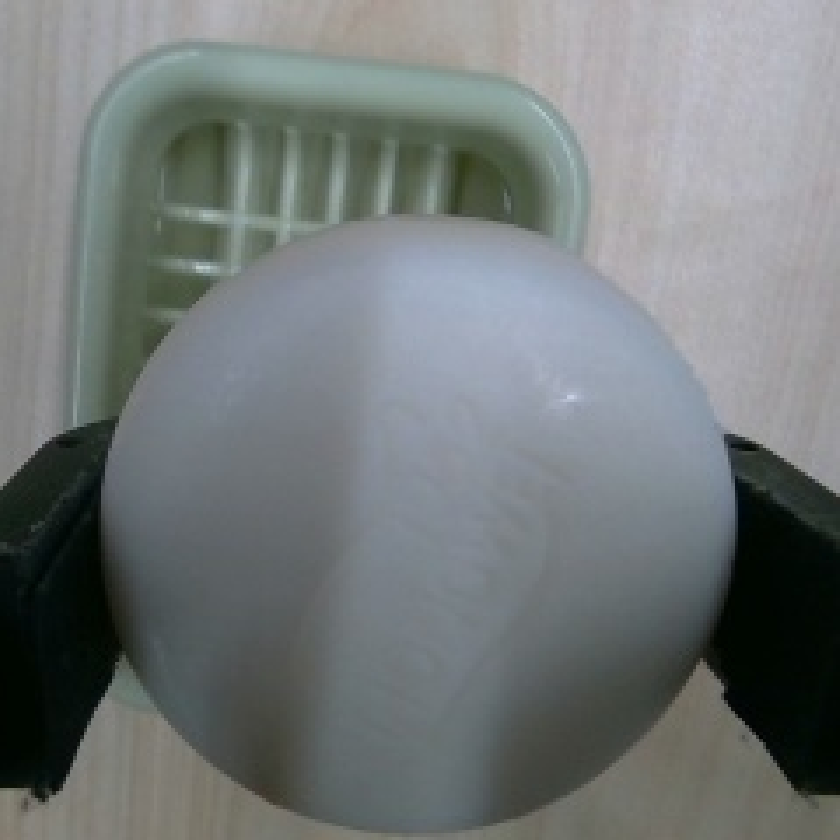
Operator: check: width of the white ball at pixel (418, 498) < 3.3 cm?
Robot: No.
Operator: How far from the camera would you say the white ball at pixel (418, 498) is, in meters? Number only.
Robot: 0.069
